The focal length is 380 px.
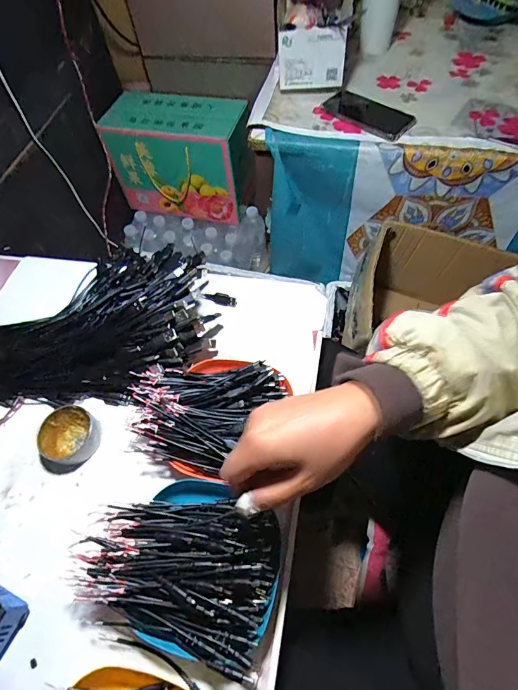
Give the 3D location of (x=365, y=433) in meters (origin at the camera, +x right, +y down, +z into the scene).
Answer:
(0.075, 0.063, 0.270)

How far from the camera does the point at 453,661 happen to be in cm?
26.1

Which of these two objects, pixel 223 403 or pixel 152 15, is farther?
pixel 152 15

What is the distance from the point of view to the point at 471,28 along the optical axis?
809 millimetres

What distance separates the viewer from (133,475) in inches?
16.78

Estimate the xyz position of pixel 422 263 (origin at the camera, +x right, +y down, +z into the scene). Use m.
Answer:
(0.330, -0.165, 0.768)

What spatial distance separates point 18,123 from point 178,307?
522mm

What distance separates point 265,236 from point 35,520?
2.870 feet

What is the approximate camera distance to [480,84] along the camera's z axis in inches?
28.29

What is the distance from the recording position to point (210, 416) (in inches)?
16.11

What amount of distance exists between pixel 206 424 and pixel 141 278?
9.35 inches

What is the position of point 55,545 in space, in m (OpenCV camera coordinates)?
(-0.212, 0.209, 0.396)

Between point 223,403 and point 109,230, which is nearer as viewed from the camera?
point 223,403

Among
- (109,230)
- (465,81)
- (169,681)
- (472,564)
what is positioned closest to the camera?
(472,564)

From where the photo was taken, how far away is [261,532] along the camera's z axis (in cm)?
35.6

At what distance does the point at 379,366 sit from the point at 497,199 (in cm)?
58.3

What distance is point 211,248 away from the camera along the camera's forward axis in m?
0.976

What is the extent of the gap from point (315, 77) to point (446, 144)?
0.266 m

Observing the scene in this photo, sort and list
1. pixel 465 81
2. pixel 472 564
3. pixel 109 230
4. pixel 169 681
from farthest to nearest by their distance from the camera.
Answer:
pixel 109 230 > pixel 465 81 > pixel 169 681 > pixel 472 564

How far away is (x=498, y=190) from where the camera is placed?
67.2 centimetres

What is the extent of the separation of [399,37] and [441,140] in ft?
1.274

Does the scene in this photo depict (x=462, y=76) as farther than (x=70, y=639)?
Yes

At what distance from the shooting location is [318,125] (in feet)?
2.248
